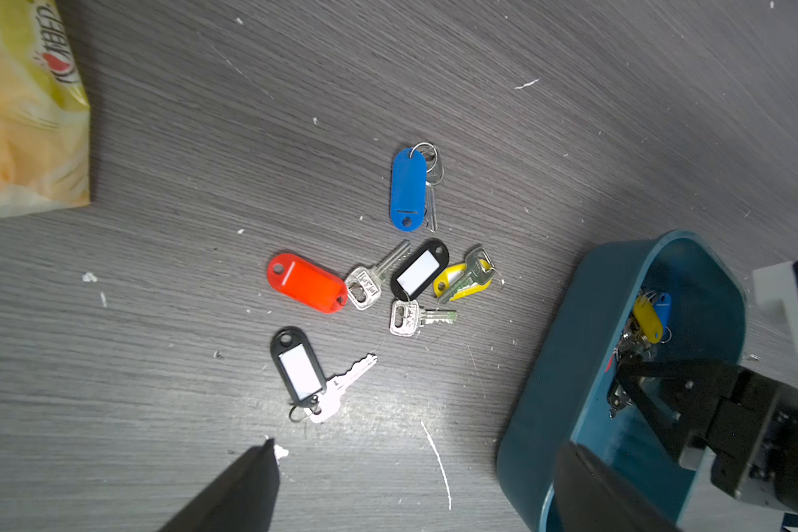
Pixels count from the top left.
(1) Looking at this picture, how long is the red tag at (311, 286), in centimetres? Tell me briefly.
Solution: 5.0 cm or so.
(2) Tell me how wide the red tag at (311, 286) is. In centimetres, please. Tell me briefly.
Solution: 2.2 cm wide.
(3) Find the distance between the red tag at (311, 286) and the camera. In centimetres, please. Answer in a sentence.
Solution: It's roughly 19.7 cm from the lens.
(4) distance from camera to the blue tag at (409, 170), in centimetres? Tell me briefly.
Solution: 21.0 cm or so.
